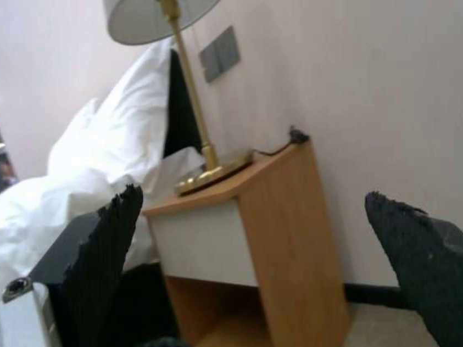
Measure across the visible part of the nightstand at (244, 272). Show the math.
True size ≈ 49.6 cm
Opposite edges: (168, 291), (336, 251)
Size in the image = √((336 - 168)² + (291 - 251)²) = 173 px
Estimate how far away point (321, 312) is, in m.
0.668
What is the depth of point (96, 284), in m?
0.083
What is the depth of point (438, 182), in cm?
61.4
